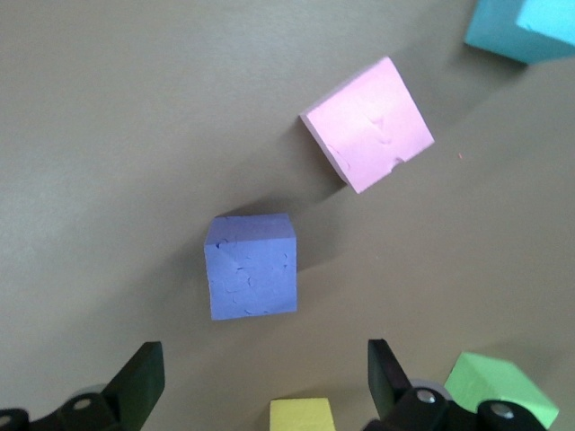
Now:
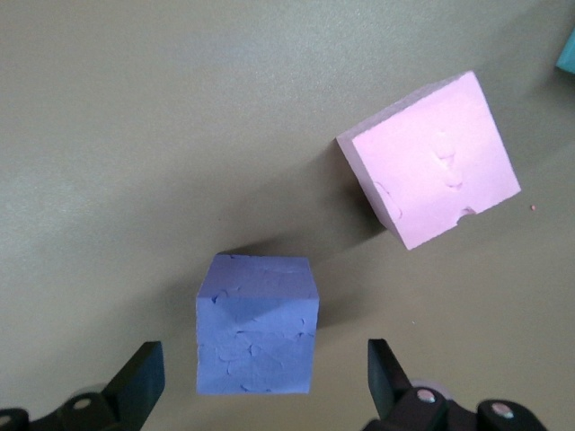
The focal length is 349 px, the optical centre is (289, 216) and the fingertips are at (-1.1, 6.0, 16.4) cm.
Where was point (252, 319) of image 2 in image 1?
[247, 258]
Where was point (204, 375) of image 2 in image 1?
[216, 305]
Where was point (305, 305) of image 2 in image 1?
[286, 244]
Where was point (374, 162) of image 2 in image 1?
[325, 130]
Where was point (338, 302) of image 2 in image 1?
[316, 247]
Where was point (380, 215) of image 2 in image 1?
[337, 170]
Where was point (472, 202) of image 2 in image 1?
[400, 153]
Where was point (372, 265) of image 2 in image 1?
[339, 214]
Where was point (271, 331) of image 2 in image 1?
[263, 266]
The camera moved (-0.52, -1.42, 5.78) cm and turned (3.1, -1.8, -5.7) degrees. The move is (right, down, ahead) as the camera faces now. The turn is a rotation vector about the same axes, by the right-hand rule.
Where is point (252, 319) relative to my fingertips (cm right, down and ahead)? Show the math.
Same point in image 1: (247, 258)
Lens distortion: small
With the camera's turn undone = (247, 258) rotated by (-3.1, 1.8, 5.7) degrees = (253, 273)
Disparity in y = 273 - 319 = -46 px
Pixels from centre = 273 - 216 = 57 px
Depth = (focal length × move down - pixels from centre × move ahead) / disparity = (349 × (-1.42) - 57 × 5.78) / (-46) = (-495.58 - 329.46) / (-46) = -825.04 / (-46) = 17.9 cm
Right of the camera = (x - centre x) × depth / focal length = (252 - 289) × 17.9 / 349 = -1.9 cm
Down from the camera = (y - centre y) × depth / focal length = (319 - 216) × 17.9 / 349 = 5.3 cm
Offset = (right, down, depth) - fingertips = (-1.9, 5.3, 17.9) - (-1.1, 6.0, 16.4) = (-0.8, -0.7, 1.5) cm
Between the fingers? no
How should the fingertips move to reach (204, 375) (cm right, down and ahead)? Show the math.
Same point in image 1: (216, 305)
Lens distortion: small
With the camera's turn undone = (216, 305) rotated by (-3.1, 1.8, 5.7) degrees = (217, 317)
Disparity in y = 317 - 375 = -58 px
Pixels from centre = 317 - 216 = 101 px
Depth = (focal length × move down - pixels from centre × move ahead) / disparity = (349 × (-1.42) - 101 × 5.78) / (-58) = (-495.58 - 583.78) / (-58) = -1079.36 / (-58) = 18.6 cm
Right of the camera = (x - centre x) × depth / focal length = (204 - 289) × 18.6 / 349 = -4.5 cm
Down from the camera = (y - centre y) × depth / focal length = (375 - 216) × 18.6 / 349 = 8.5 cm
Offset = (right, down, depth) - fingertips = (-4.5, 8.5, 18.6) - (-1.1, 6.0, 16.4) = (-3.4, 2.5, 2.2) cm
Between the fingers? no
